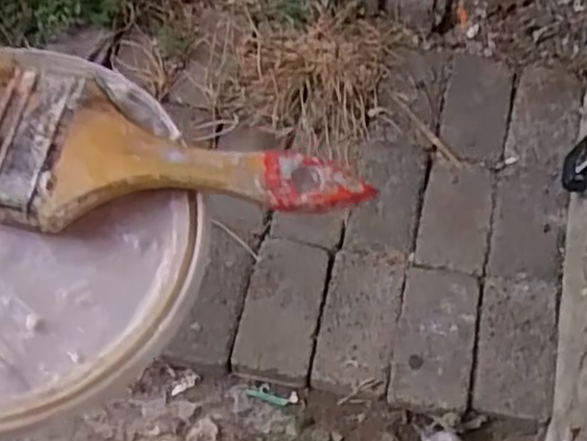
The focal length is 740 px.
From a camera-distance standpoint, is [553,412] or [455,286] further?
[455,286]

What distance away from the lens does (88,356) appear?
298 mm

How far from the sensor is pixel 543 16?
4.343 ft

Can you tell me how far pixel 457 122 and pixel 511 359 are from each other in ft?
1.363

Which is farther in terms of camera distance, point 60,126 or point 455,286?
point 455,286

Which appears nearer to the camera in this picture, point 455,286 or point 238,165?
point 238,165

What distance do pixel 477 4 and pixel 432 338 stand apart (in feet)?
2.092

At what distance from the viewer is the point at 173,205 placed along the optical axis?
0.336 meters

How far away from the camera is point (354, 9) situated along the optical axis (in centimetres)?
129.0

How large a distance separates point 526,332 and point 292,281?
0.336m

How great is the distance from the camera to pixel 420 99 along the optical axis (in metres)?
1.247

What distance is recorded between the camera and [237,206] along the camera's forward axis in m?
1.103

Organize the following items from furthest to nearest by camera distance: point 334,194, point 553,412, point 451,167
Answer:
point 451,167 > point 553,412 > point 334,194

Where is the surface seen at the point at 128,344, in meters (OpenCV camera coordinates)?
(-0.067, 0.050, 0.299)

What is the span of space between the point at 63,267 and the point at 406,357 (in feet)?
2.470

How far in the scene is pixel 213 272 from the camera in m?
1.069

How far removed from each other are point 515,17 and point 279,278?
655 mm

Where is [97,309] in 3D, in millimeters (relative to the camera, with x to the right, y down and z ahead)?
(-83, 38, 312)

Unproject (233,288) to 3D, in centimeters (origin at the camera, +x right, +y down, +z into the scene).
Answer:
(-8.5, 9.9, 106.2)

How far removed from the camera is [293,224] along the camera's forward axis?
1108 mm

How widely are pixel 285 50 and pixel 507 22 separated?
39.9 centimetres

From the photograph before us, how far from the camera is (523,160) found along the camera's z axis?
118.9 centimetres

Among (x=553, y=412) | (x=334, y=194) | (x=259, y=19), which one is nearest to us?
(x=334, y=194)
